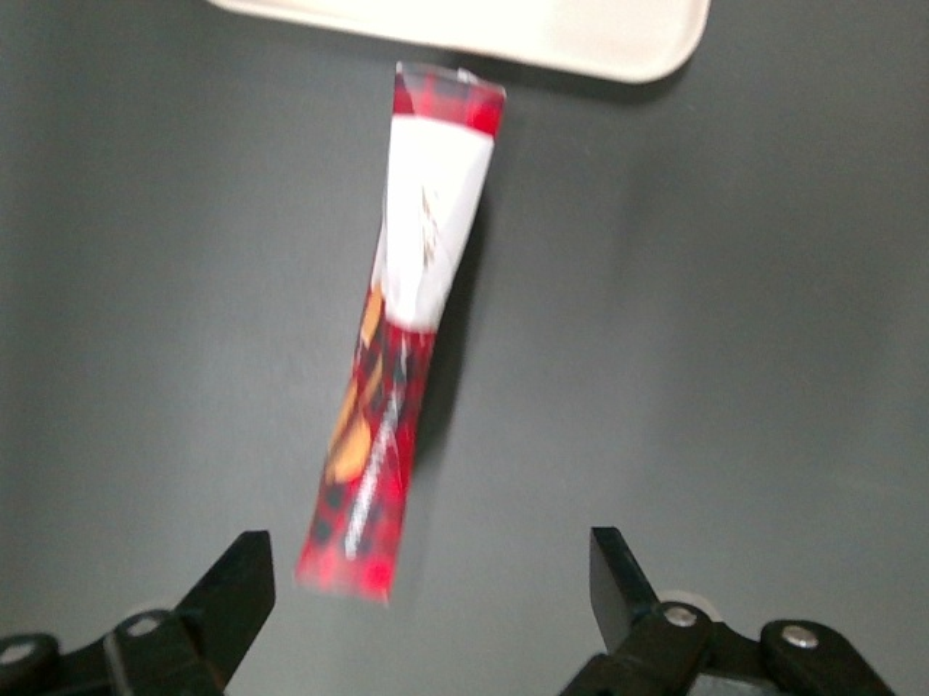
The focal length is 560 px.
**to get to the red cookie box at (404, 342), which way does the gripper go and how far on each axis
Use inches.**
left by 0.4 in, up by 2.0 in, forward by 1.9 in

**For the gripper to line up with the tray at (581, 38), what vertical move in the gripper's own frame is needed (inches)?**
up by 7.6 in

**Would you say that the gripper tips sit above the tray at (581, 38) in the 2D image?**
no

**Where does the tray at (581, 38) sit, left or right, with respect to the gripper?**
right

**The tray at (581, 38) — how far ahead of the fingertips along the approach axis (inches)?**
6.2 in

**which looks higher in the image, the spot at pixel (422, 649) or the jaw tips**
the jaw tips

